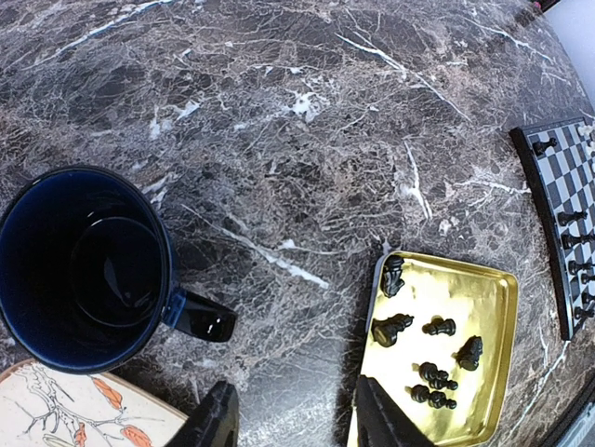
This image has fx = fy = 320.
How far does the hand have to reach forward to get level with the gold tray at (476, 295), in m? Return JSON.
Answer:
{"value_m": 0.15}
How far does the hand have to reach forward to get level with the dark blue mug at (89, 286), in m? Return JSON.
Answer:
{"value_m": 0.08}
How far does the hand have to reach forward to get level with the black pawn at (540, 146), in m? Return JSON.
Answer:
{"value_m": 0.25}
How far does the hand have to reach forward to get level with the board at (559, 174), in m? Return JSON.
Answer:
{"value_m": 0.25}
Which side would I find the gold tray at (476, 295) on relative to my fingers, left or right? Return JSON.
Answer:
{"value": "right"}
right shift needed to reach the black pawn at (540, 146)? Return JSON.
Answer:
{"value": true}
